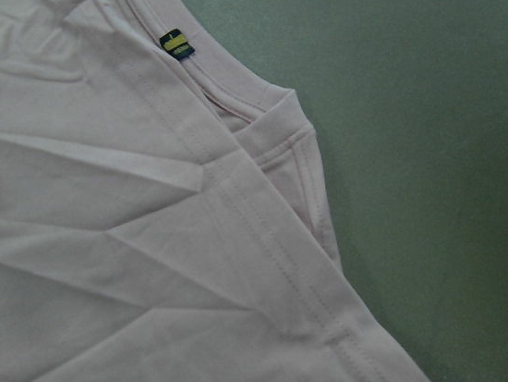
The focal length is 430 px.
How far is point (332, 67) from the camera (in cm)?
21.4
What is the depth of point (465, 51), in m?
0.21
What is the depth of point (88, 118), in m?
0.21
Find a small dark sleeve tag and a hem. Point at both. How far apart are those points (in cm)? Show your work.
Small dark sleeve tag: at (176, 46), depth ≈ 21.7 cm
Hem: at (310, 271), depth ≈ 18.2 cm
Gap across the image ≈ 12.5 cm
Depth gap = 21.7 − 18.2 = 3.5 cm
Total distance = √(gap across the image² + depth gap²) = √(12.5² + 3.5²) = 13.0 cm
